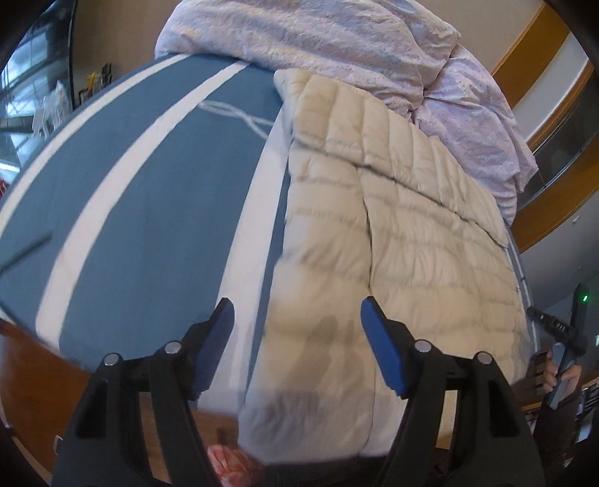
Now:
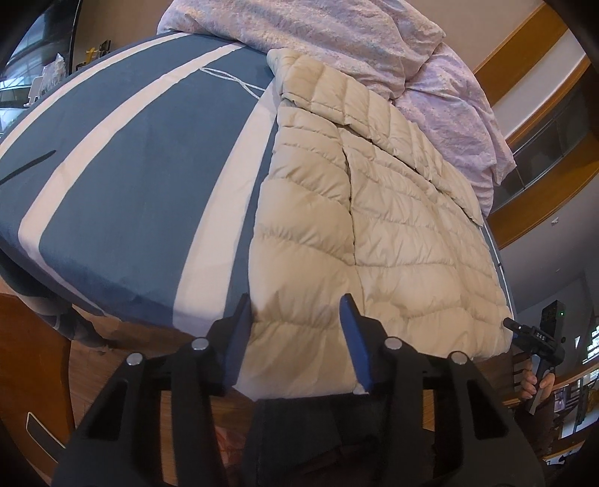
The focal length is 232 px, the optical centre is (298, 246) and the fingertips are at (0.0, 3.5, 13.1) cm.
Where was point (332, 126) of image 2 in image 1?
[351, 169]
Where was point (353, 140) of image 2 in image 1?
[375, 183]
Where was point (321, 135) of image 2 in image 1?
[338, 187]
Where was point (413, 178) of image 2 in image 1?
[438, 217]
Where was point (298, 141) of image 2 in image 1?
[313, 207]
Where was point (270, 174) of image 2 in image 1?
[283, 259]
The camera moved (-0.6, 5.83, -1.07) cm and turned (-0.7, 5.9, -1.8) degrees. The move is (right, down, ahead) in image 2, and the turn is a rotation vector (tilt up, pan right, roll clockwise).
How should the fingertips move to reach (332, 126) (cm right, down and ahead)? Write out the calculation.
Same point in image 1: (351, 169)
Lens distortion: too large to triangulate
Depth: about 24.3 cm
Right of the camera: about 4.0 cm
Down from the camera: about -13.9 cm
Offset = (right, down, depth) - fingertips = (4.0, -13.9, 24.3) - (0.0, 3.5, 13.1) = (4.0, -17.4, 11.2) cm
Between the fingers? no
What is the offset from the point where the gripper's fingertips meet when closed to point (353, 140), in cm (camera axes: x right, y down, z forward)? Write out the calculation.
Same point in image 1: (375, 183)
Lens distortion: too large to triangulate
Depth: about 25.3 cm
Right of the camera: about 6.6 cm
Down from the camera: about -12.7 cm
Offset = (right, down, depth) - fingertips = (6.6, -12.7, 25.3) - (0.0, 3.5, 13.1) = (6.6, -16.2, 12.2) cm
Between the fingers? no
